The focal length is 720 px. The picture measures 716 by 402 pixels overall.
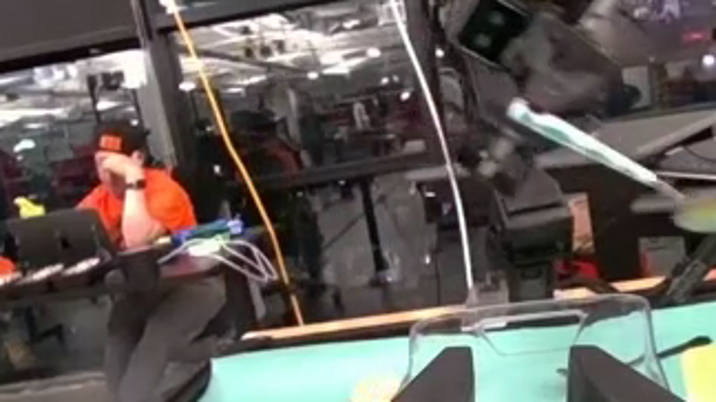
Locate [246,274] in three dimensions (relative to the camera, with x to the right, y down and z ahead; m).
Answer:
(-0.343, 0.237, 2.307)

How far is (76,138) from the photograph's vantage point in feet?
12.20

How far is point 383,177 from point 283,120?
0.57 metres

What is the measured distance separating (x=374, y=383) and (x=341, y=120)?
2986mm

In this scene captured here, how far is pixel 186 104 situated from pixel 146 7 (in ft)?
1.54

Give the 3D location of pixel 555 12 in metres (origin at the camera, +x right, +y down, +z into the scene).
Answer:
(0.133, -0.127, 0.476)

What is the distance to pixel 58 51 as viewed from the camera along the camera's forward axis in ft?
11.48

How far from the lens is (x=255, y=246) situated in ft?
8.06

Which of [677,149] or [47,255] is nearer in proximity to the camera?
[677,149]

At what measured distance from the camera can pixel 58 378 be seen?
3.86 m

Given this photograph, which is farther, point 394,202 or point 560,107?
point 394,202

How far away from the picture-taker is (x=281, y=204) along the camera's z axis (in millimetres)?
3684

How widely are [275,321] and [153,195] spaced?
638mm

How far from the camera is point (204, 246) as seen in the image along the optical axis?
2337 millimetres

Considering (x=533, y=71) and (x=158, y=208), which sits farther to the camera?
(x=158, y=208)

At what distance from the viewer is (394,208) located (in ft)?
11.79

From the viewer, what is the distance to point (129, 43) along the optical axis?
3490 mm
